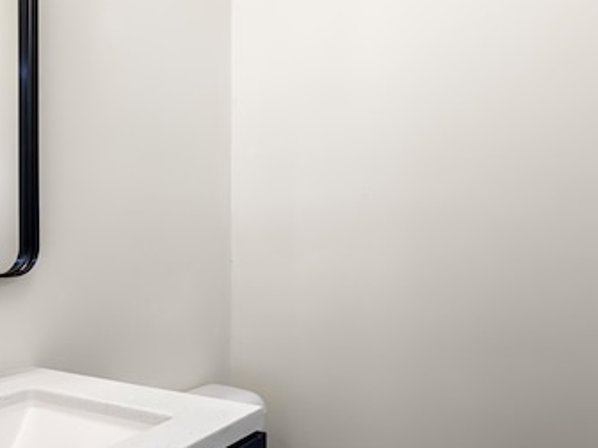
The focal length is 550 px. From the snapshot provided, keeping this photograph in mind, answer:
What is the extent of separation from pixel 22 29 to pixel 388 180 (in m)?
0.93

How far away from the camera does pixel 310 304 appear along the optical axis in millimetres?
1555

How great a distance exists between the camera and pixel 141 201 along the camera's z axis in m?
1.29

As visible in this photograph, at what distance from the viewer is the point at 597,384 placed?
1286 millimetres

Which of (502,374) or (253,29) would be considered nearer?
(502,374)

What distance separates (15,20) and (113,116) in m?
0.29

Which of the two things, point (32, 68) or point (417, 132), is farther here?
point (417, 132)

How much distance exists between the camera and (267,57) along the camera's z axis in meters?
1.64

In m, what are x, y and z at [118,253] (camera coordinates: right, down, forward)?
(-0.42, 0.07, 1.21)

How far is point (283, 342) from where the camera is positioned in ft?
5.21

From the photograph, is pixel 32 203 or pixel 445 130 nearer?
pixel 32 203

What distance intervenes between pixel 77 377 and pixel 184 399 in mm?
246

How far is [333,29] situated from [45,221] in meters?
0.96

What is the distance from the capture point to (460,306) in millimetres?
1402

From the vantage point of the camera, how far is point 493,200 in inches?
54.6

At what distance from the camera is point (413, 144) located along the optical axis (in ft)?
4.80

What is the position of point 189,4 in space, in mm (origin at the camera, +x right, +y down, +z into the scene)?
(-304, -596, 1497)

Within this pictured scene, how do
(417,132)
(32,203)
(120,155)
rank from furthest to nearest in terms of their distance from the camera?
(417,132), (120,155), (32,203)

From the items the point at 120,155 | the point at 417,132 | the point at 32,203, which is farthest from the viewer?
the point at 417,132

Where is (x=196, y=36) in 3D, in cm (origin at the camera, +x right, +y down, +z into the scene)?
(-29, -52, 153)

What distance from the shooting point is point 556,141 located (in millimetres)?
1340

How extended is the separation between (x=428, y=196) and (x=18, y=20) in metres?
1.01

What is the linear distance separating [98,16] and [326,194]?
0.74 metres
